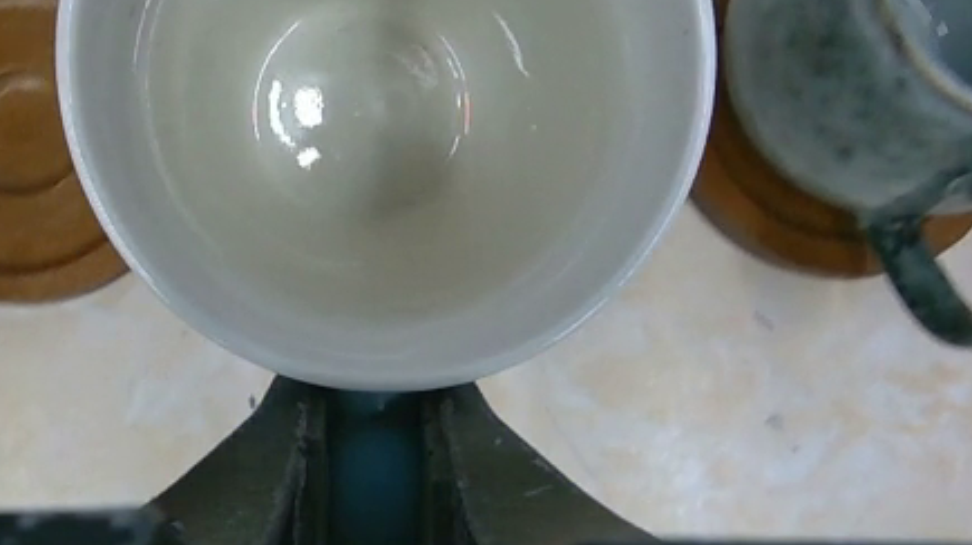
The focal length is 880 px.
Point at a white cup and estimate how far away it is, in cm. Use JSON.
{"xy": [389, 25], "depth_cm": 14.8}
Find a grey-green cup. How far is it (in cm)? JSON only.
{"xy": [906, 25], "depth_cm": 18.2}
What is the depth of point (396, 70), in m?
0.150
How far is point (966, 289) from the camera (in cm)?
27.1
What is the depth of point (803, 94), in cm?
21.2
